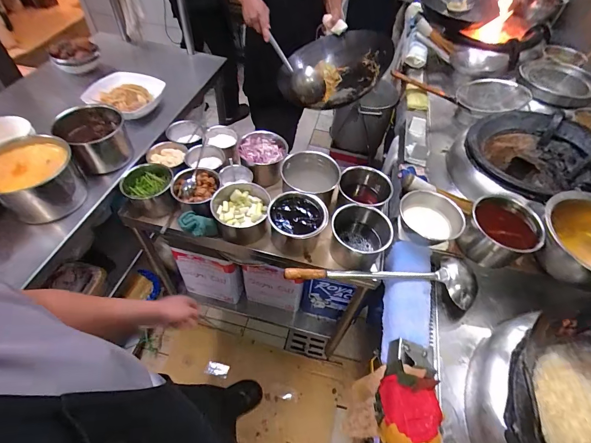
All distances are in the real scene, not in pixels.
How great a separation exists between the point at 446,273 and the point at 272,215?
472 mm

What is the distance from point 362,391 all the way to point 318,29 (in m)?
1.289

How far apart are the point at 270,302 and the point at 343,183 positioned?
0.598 m

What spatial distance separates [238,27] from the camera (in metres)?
1.595

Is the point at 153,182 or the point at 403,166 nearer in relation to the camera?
the point at 153,182

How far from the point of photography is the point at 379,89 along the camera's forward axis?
4.968ft

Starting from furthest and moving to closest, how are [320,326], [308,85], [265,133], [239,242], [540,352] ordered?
[320,326] > [308,85] > [265,133] > [239,242] > [540,352]

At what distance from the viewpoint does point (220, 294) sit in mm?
1255

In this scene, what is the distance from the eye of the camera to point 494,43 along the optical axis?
1.676 m

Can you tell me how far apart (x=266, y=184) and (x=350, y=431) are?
2.374ft

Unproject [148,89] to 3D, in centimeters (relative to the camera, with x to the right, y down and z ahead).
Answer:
(-49.7, -44.6, 106.1)

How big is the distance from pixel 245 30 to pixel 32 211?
1.230 meters

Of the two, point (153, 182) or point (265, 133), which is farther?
point (265, 133)

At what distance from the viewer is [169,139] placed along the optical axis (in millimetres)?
1013

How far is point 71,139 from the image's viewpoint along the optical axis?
0.785m

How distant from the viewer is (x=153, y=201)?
34.55 inches

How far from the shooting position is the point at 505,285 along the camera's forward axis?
0.870 metres

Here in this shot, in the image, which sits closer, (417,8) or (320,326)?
(320,326)

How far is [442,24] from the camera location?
1.607m

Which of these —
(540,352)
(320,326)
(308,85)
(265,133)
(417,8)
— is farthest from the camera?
(417,8)

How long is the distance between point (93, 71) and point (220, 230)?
2.851 feet

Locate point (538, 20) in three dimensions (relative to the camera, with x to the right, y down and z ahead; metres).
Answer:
(1.414, -1.175, 1.827)

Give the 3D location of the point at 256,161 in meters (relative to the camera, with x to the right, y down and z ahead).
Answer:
(-0.119, -0.180, 0.946)
